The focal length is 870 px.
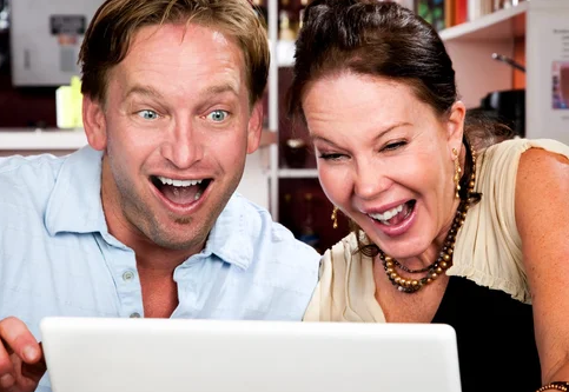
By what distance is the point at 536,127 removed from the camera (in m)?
2.83

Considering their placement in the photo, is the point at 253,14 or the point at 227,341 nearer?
the point at 227,341

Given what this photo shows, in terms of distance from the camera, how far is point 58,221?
157cm

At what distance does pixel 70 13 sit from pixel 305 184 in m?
2.02

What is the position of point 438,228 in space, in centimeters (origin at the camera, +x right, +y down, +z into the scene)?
(27, 6, 154)

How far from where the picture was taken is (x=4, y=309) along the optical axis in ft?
5.00

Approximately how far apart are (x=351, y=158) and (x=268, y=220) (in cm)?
42

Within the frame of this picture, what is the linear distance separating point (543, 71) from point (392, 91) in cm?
154

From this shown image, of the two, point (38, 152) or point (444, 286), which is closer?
point (444, 286)

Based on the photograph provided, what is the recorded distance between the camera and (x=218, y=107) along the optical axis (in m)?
1.55

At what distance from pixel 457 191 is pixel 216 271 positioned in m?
0.48

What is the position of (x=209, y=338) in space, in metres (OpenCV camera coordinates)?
(-0.07, 0.13, 0.81)

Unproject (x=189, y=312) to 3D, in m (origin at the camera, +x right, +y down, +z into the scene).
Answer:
(-0.17, 0.21, 1.60)

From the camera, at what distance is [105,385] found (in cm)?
85

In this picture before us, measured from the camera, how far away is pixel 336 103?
4.63 feet

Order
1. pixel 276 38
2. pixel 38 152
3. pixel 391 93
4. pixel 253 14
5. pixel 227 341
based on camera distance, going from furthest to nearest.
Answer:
pixel 276 38
pixel 38 152
pixel 253 14
pixel 391 93
pixel 227 341

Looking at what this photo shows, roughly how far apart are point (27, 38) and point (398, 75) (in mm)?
5094

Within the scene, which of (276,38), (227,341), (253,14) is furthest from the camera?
(276,38)

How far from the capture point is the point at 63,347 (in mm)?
838

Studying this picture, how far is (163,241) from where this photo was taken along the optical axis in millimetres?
1585

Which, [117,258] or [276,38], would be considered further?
[276,38]

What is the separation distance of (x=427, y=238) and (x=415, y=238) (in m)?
0.02

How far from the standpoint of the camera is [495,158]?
1551 millimetres
